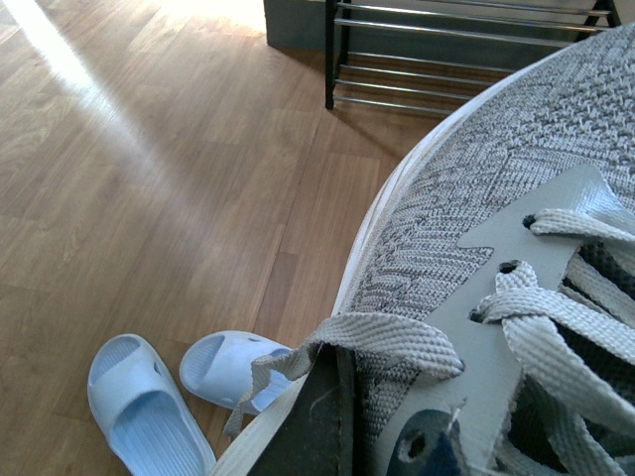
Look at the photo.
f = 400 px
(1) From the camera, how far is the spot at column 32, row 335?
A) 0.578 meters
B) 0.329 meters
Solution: A)
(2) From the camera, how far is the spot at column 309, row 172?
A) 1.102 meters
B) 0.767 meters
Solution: B)
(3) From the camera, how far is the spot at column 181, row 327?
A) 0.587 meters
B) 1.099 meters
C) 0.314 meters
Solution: A)
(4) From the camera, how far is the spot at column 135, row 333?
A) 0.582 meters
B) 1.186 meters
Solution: A)
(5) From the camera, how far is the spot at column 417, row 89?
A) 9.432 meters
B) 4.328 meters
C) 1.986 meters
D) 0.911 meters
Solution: D)
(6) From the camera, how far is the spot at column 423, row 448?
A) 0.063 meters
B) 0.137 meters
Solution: A)
